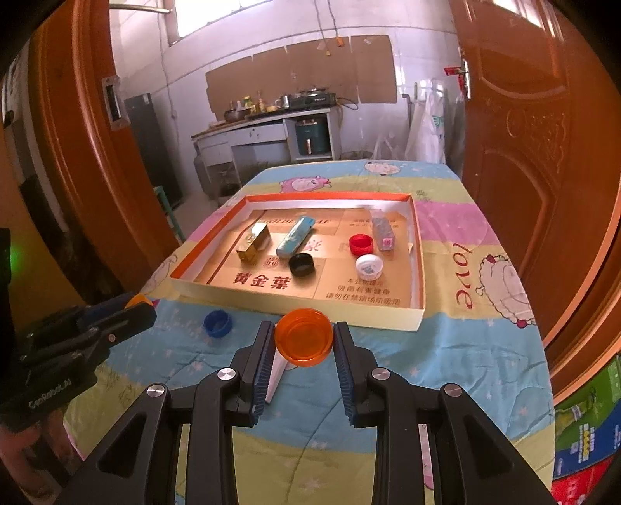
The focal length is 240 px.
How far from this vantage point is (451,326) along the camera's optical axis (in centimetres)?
19.6

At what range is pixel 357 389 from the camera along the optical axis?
73 millimetres

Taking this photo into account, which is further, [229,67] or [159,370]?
[229,67]

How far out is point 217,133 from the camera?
64.77 inches

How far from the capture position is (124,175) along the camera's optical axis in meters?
0.27

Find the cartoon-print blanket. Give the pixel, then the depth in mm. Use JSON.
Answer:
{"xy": [446, 350], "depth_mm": 179}

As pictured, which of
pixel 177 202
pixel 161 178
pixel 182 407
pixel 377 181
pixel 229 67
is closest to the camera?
pixel 182 407

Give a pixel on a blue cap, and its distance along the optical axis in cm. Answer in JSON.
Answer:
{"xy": [217, 323], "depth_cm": 24.4}

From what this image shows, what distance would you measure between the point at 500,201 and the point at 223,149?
192.6 cm

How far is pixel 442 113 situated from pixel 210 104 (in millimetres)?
2160

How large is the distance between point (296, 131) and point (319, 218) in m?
1.57

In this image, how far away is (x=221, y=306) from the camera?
269mm

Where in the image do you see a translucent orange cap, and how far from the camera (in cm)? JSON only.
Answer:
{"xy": [305, 338], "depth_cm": 11.6}

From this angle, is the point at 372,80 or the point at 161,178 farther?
the point at 161,178

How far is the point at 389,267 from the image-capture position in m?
0.27

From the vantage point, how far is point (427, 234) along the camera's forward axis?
0.31 metres

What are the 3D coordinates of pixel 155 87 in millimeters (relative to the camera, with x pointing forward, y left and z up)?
(1835, 1811, 2132)

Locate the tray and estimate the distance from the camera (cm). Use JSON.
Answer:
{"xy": [241, 301], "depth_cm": 25.0}

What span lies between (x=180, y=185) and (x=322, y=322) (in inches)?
125.76

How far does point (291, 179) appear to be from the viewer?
0.56 m

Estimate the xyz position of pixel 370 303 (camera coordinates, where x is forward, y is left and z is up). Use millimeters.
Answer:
(237, -65, -38)
